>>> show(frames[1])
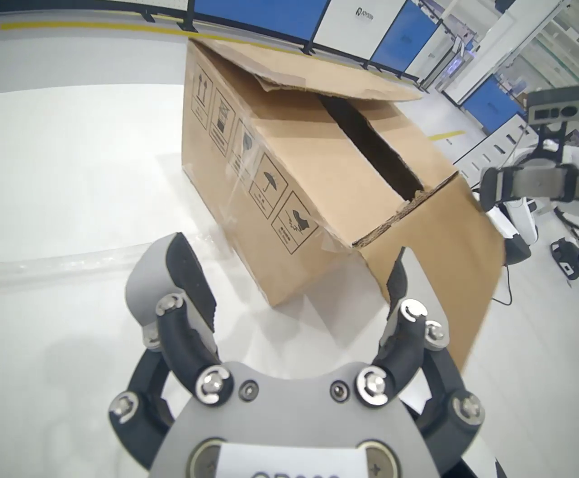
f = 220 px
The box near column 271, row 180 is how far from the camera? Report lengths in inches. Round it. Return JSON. {"estimate_in": 7}
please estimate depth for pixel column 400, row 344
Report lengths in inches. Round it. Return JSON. {"estimate_in": 3}
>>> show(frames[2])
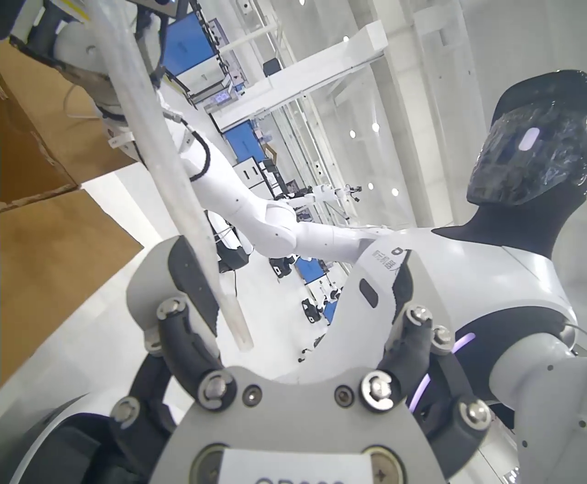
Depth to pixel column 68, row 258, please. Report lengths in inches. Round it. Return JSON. {"estimate_in": 9}
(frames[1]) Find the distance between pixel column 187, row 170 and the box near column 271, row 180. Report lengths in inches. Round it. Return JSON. {"estimate_in": 7}
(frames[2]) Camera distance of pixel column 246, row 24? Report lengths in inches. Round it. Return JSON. {"estimate_in": 202}
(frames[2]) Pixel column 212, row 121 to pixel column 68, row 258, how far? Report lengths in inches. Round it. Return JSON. {"estimate_in": 279}
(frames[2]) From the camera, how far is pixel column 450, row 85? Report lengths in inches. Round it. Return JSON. {"estimate_in": 215}
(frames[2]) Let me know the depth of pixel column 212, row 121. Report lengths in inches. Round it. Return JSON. {"estimate_in": 238}
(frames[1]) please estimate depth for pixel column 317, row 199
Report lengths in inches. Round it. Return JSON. {"estimate_in": 6}
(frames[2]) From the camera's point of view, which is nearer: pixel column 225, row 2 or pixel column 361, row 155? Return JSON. {"estimate": "pixel column 225, row 2"}
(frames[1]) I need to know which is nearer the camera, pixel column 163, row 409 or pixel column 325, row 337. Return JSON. {"estimate": "pixel column 163, row 409"}
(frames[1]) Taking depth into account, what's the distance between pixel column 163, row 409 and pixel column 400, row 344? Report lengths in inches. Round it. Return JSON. {"estimate_in": 3}
